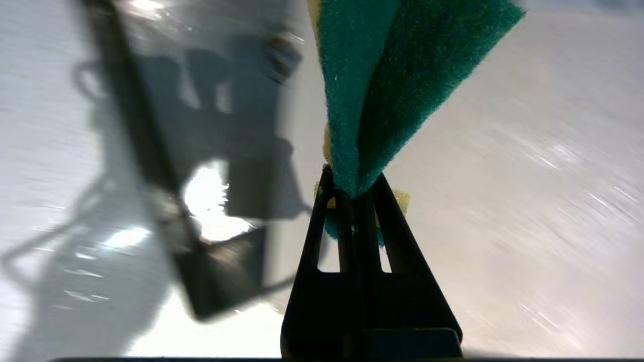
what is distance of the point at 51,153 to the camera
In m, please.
Approximately 0.248 meters.

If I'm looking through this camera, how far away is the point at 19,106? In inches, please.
Approximately 9.5 inches.

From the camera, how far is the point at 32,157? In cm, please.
Approximately 24.6 centimeters.

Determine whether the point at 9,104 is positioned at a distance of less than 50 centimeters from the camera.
Yes.

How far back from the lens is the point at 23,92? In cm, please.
Approximately 23.9 centimeters.

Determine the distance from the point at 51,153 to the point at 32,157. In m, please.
Approximately 0.013 meters.

